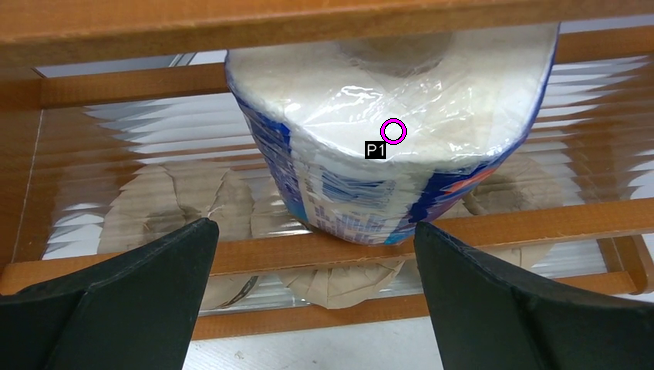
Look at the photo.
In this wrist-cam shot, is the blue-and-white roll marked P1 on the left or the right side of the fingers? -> Right
